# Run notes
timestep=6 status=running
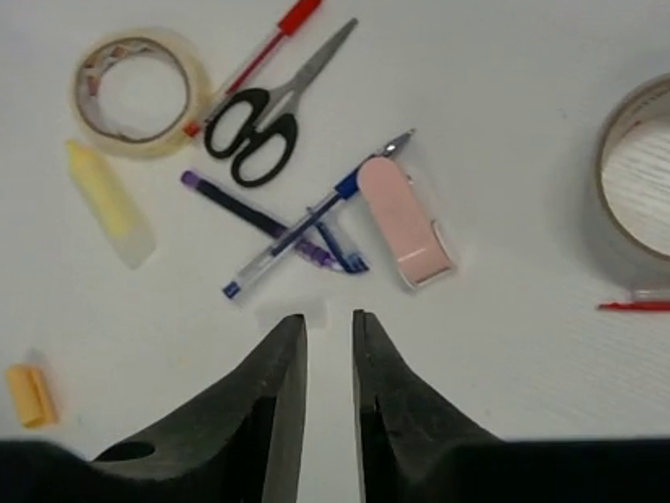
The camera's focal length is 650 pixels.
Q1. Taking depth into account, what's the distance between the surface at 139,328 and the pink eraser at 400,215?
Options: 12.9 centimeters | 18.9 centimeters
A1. 18.9 centimeters

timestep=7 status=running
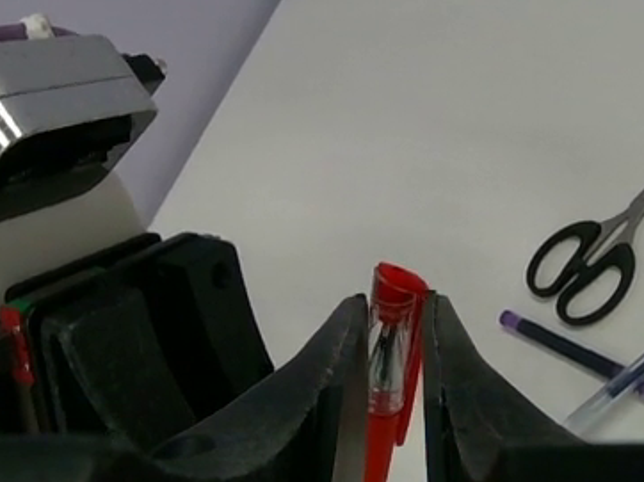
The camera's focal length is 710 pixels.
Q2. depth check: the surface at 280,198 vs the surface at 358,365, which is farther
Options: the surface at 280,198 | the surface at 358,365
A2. the surface at 280,198

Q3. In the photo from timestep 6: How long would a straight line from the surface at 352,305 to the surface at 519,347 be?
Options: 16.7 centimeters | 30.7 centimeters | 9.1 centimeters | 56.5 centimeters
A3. 9.1 centimeters

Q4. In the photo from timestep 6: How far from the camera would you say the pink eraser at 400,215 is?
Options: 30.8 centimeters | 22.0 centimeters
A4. 30.8 centimeters

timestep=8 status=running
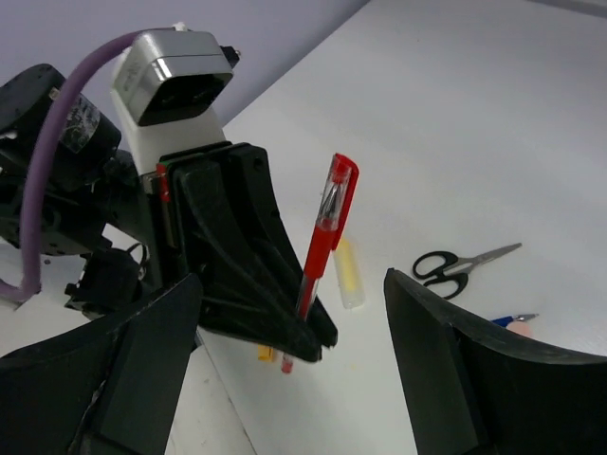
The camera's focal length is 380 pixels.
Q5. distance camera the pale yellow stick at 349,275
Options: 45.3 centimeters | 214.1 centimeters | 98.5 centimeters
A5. 45.3 centimeters

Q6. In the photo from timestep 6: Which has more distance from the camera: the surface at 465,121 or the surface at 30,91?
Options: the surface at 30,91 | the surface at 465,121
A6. the surface at 30,91

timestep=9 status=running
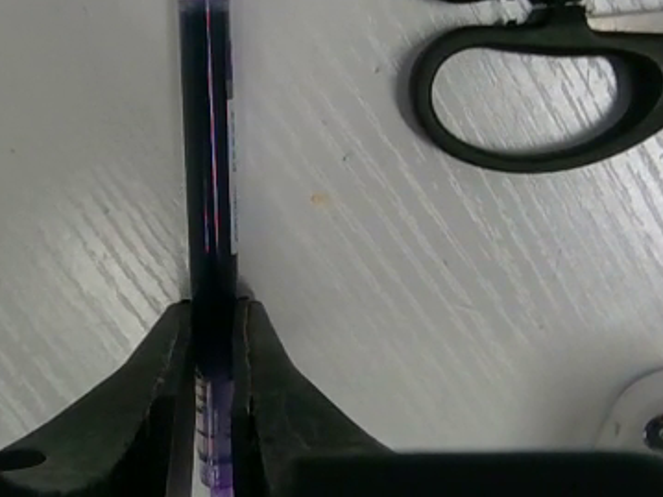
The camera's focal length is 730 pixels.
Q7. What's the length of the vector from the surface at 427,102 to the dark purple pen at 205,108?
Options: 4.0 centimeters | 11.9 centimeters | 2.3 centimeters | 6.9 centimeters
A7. 4.0 centimeters

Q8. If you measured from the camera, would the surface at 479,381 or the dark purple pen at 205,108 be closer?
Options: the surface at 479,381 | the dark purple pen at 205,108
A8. the dark purple pen at 205,108

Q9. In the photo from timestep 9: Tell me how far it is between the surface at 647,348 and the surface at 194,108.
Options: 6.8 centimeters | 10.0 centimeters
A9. 10.0 centimeters

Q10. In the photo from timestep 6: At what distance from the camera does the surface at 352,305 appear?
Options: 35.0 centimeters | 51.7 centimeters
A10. 35.0 centimeters

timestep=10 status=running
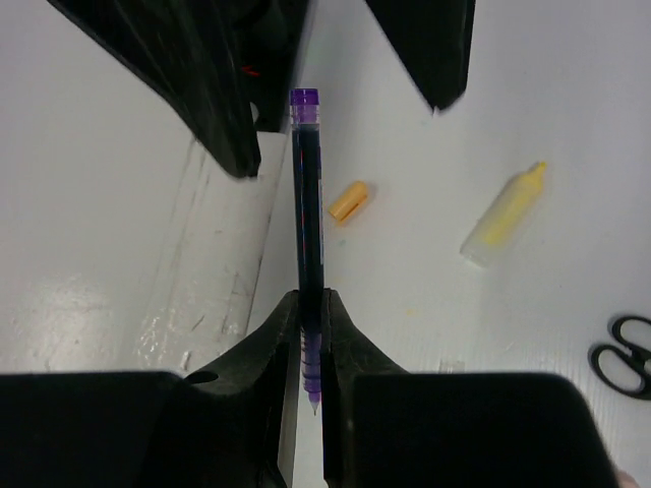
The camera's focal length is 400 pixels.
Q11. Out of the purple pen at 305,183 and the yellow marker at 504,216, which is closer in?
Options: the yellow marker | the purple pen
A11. the purple pen

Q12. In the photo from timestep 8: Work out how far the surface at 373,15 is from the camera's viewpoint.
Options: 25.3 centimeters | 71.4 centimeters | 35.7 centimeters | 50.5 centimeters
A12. 71.4 centimeters

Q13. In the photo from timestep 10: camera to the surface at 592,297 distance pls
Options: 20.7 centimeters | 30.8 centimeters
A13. 30.8 centimeters

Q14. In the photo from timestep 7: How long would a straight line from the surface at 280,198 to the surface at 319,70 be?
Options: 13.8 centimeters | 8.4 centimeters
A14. 13.8 centimeters

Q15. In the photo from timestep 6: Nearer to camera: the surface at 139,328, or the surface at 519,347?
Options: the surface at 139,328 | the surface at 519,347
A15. the surface at 519,347

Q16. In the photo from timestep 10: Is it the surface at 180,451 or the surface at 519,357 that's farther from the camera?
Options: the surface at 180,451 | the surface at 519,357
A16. the surface at 519,357

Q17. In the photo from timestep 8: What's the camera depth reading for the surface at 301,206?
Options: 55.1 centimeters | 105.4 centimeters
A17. 55.1 centimeters

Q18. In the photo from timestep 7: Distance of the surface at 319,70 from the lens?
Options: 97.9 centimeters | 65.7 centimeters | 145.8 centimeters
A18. 65.7 centimeters

